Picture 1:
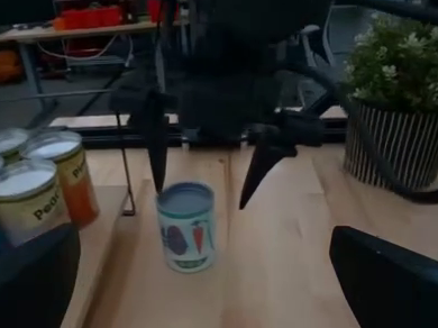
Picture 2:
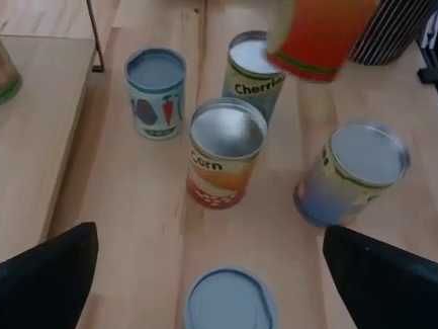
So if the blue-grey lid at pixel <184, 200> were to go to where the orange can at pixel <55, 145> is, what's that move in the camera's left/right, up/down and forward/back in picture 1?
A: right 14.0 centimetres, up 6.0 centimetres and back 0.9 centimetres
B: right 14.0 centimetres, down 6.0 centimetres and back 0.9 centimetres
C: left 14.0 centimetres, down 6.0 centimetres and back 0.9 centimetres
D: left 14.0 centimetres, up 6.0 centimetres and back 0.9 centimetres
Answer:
D: left 14.0 centimetres, up 6.0 centimetres and back 0.9 centimetres
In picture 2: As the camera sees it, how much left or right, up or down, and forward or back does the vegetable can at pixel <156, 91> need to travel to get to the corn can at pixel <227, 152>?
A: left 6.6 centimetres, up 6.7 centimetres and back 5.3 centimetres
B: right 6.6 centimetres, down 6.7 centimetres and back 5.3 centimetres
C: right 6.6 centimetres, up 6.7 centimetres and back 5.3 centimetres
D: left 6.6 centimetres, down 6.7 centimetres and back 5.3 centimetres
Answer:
B: right 6.6 centimetres, down 6.7 centimetres and back 5.3 centimetres
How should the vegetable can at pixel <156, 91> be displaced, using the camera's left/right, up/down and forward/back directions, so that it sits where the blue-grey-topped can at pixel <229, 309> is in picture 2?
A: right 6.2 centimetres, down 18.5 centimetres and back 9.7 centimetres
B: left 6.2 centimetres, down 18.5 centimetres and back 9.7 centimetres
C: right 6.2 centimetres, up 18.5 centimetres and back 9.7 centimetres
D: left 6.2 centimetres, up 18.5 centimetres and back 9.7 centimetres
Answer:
A: right 6.2 centimetres, down 18.5 centimetres and back 9.7 centimetres
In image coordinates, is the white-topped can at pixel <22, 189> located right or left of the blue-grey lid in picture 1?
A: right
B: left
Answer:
B: left
